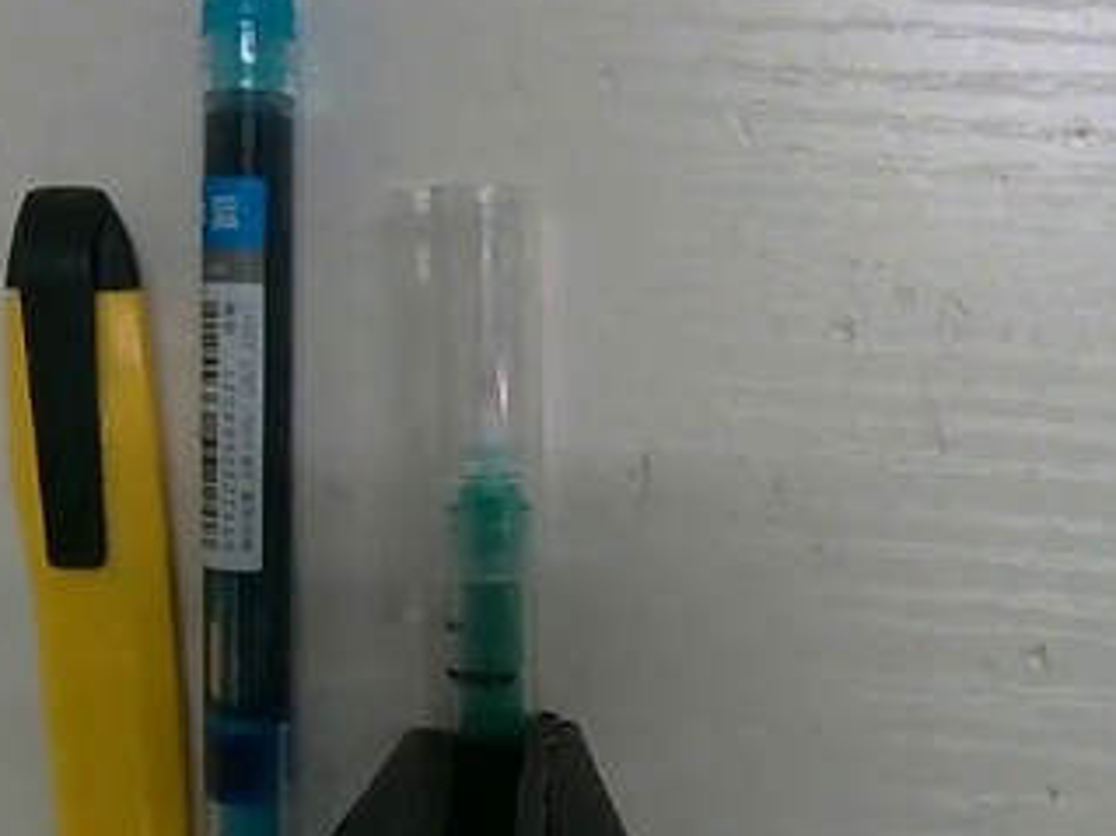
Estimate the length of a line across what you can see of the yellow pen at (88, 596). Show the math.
True size: about 1.5 cm
Opposite edges: (37, 601), (173, 589)
Size in pixels = sqrt((173 - 37)^2 + (601 - 589)^2) = 137 px
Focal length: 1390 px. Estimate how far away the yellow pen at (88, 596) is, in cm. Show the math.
Distance = focal length * true size / size in pixels = 1390 * 1.5 / 137 = 15.2 cm
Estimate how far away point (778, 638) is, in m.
0.146
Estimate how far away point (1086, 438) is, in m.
0.138
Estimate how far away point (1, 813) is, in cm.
16.3
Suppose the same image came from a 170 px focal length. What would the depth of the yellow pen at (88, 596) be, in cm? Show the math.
Distance = focal length * true size / size in pixels = 170 * 1.5 / 137 = 1.9 cm
